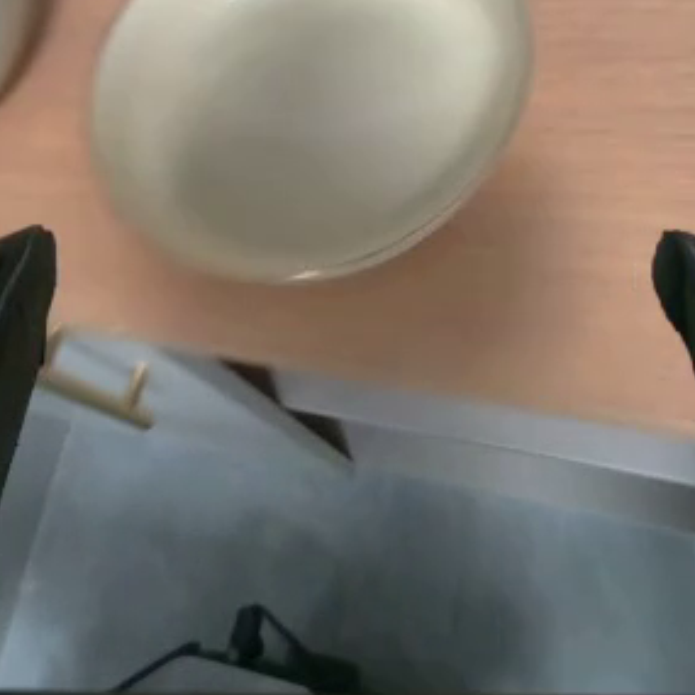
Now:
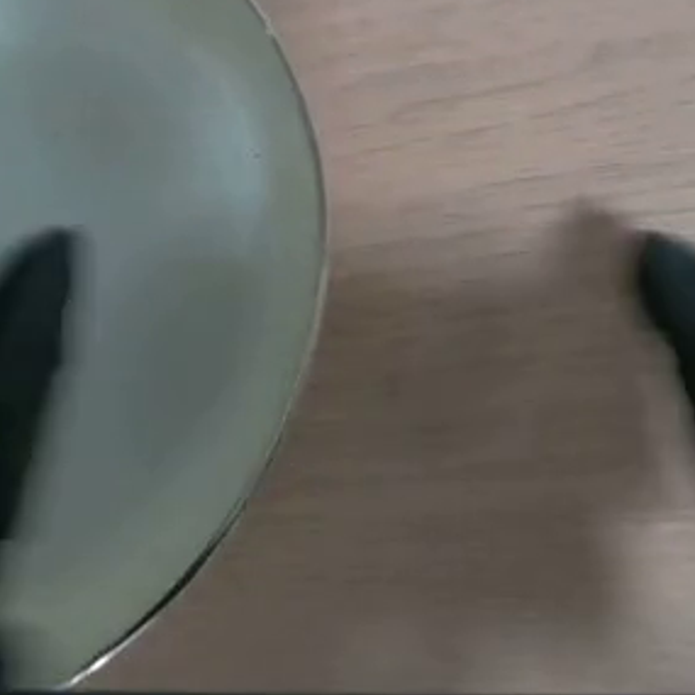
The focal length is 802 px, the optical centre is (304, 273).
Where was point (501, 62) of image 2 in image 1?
[643, 44]
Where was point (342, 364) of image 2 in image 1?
[511, 184]
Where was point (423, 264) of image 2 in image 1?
[569, 142]
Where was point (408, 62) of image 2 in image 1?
[587, 36]
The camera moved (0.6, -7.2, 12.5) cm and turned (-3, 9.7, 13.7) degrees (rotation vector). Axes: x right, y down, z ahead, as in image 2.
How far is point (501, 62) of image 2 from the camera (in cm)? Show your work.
Same point in image 1: (643, 44)
Lens distortion: small
With the camera's turn undone = (643, 44) rotated by (3, -9.7, -13.7) degrees = (433, -46)
Shift in y = -46 - 62 = -108 px
Pixels from centre = -46 - 273 = -319 px
Depth = (focal length * move down - pixels from centre * move ahead) / shift = (802 * (-7.2) - (-319) * 12.5) / (-108) = (-5774.4 - (-3987.5)) / (-108) = -1786.9 / (-108) = 16.5 cm
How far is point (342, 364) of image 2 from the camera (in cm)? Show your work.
Same point in image 1: (511, 184)
Lens distortion: small
With the camera's turn undone = (511, 184) rotated by (3, -9.7, -13.7) degrees = (342, 115)
Shift in y = 115 - 364 = -249 px
Pixels from centre = 115 - 273 = -158 px
Depth = (focal length * move down - pixels from centre * move ahead) / shift = (802 * (-7.2) - (-158) * 12.5) / (-249) = (-5774.4 - (-1975)) / (-249) = -3799.4 / (-249) = 15.3 cm
